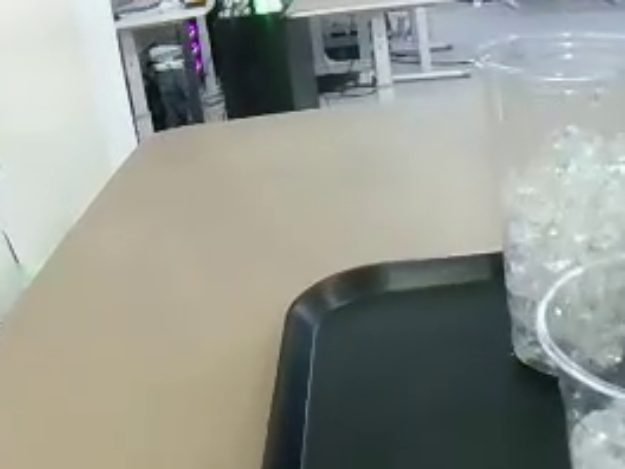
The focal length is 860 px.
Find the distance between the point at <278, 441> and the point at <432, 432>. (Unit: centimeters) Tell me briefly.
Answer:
Around 6.5 cm.
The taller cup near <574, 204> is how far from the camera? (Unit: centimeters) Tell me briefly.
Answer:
Close to 34.3 cm.
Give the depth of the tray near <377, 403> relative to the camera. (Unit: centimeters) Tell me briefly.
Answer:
Somewhere near 38.1 cm.
